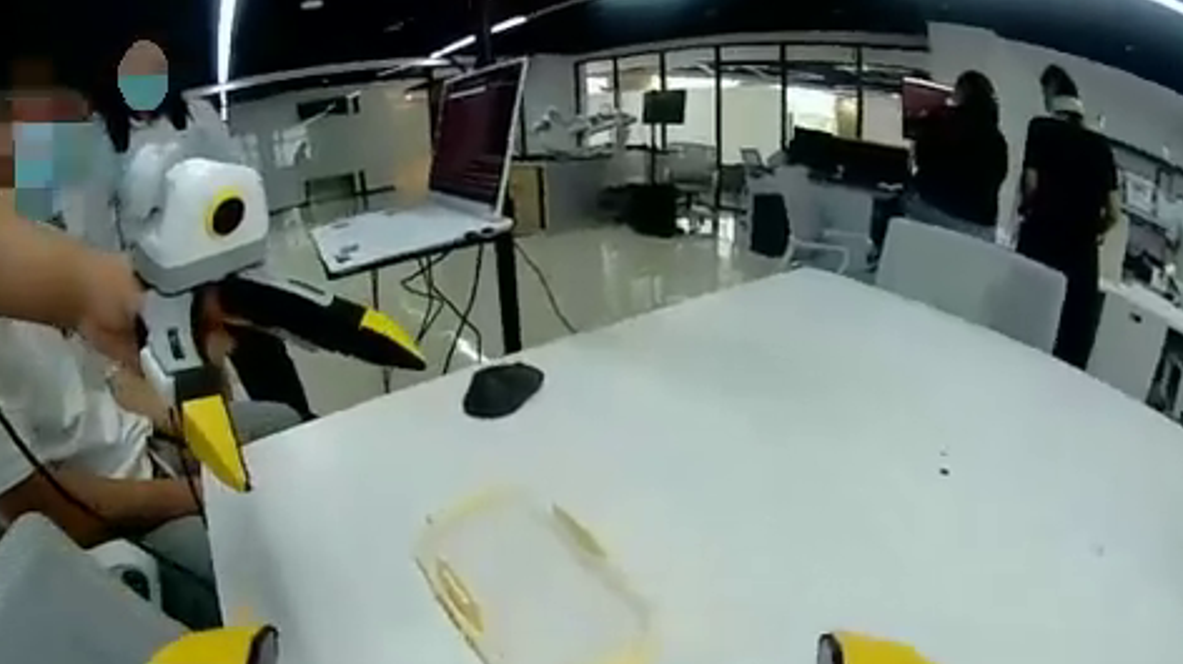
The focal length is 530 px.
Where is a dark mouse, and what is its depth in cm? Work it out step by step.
Pixel: (497, 389)
Endpoints: (467, 389), (537, 389)
Apparent size = 537 - 467 = 70 px
Real size: about 7.8 cm
Distance from the camera = focal length * real size / apparent size = 530 * 7.8 / 70 = 59.1 cm
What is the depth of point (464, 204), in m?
0.822
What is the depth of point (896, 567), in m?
0.316
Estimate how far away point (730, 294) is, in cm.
89.3
